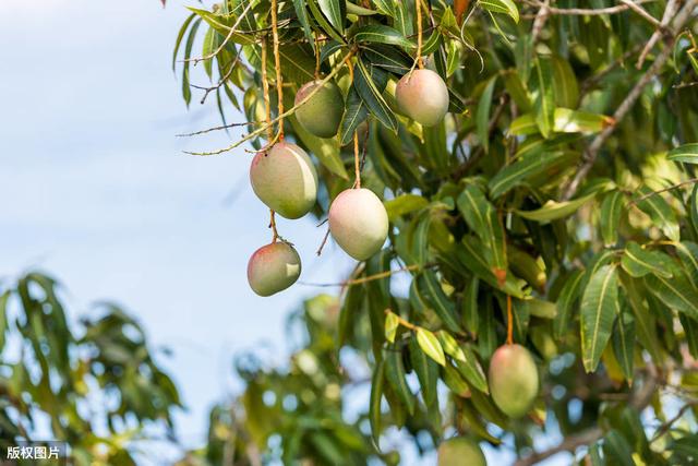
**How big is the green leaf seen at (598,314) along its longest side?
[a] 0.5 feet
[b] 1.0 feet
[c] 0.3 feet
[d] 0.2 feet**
[a] 0.5 feet

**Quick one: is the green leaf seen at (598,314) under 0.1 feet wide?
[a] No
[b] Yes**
[a] No

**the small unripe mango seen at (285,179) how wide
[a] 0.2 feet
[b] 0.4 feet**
[a] 0.2 feet

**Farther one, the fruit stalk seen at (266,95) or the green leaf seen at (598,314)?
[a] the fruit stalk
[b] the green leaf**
[b] the green leaf

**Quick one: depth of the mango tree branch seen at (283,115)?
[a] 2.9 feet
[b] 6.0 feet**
[b] 6.0 feet

